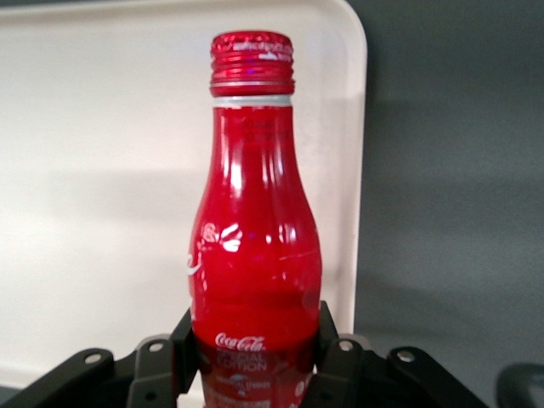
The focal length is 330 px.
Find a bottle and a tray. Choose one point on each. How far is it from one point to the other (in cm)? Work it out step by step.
Bottle: at (256, 255), depth: about 9.3 cm
Tray: at (106, 99), depth: about 21.8 cm
Gap in the image plane: about 13.7 cm
Depth gap = 21.8 - 9.3 = 12.5 cm
Distance = sqrt(gap in the image plane^2 + depth gap^2) = sqrt(13.7^2 + 12.5^2) = 18.5 cm
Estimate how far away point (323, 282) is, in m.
0.208
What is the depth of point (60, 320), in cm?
25.1
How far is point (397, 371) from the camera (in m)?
0.094
